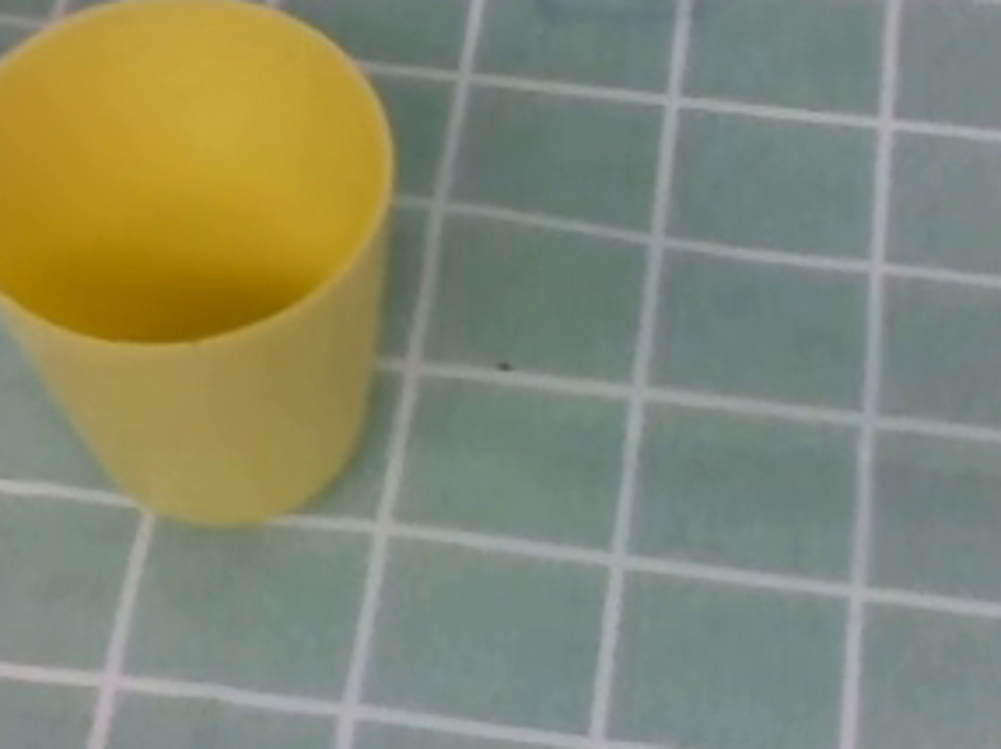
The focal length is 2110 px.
- Would the yellow cup located at x=180, y=250 make it through a 40 mm-wide passage?
A) Yes
B) No
- B
- Quick one: depth of the yellow cup located at x=180, y=250?
A) 252 mm
B) 436 mm
C) 146 mm
- B
